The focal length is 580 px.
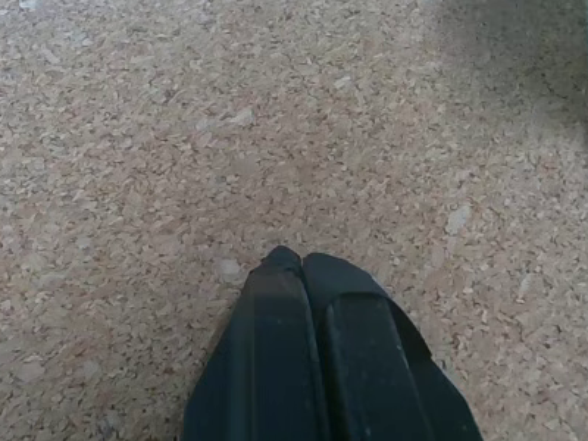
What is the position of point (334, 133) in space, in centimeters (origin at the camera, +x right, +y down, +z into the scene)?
(0.8, -1.9, 12.5)

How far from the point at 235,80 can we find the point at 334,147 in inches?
1.09

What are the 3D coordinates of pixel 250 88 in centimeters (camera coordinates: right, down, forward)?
(-1.0, -2.9, 12.9)

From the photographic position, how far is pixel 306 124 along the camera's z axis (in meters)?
0.125

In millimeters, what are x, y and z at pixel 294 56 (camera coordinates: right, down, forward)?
(0, -38, 136)

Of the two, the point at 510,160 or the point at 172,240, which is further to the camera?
the point at 510,160

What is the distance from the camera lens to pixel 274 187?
0.380 ft

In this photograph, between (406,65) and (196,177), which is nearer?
(196,177)

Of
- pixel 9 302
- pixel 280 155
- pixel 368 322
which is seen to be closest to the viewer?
pixel 368 322

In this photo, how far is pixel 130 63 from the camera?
128 mm

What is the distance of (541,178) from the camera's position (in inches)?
4.93

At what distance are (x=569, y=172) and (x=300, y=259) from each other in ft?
0.209

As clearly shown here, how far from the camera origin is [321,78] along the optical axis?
0.133 m

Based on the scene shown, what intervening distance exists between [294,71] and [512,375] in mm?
78

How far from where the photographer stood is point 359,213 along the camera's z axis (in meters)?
0.115

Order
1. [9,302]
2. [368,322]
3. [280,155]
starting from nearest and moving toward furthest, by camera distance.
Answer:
[368,322], [9,302], [280,155]

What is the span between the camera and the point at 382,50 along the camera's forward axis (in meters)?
0.140

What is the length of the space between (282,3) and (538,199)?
0.250 ft

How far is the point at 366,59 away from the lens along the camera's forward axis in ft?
0.452

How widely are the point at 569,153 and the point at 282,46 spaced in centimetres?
6.8

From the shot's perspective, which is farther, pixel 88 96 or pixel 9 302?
pixel 88 96

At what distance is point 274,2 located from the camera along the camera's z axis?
5.69 inches

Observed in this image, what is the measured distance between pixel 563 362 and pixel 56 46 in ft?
0.403
